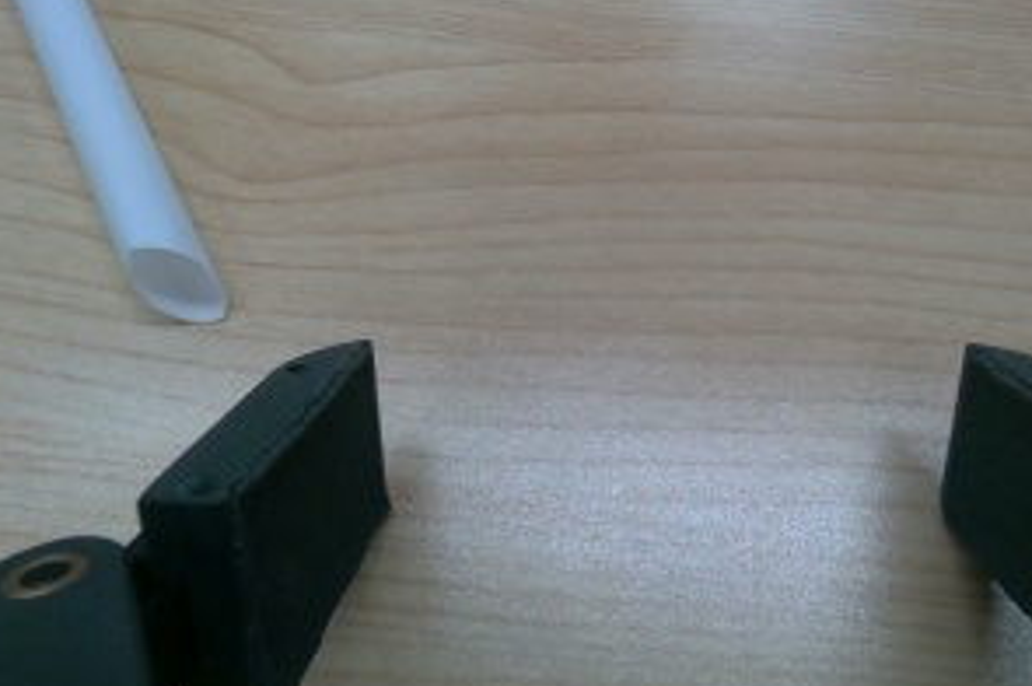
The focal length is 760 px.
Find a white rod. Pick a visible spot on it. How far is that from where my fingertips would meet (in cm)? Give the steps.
Where the fingertips would meet: pixel (656, 404), depth ≈ 11.2 cm
White rod: pixel (159, 243), depth ≈ 11.5 cm
Forward = object depth - fingertip depth = 11.5 - 11.2 = 0.3 cm
Right of the fingertips ≈ -7.5 cm
Down from the fingertips ≈ -2.4 cm
Total distance = sqrt(forward^2 + right^2 + down^2) = sqrt(0.3^2 + (-7.5)^2 + (-2.4)^2) = 7.9 cm
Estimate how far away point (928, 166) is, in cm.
13.4
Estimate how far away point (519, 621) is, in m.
0.097
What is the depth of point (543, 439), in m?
0.110
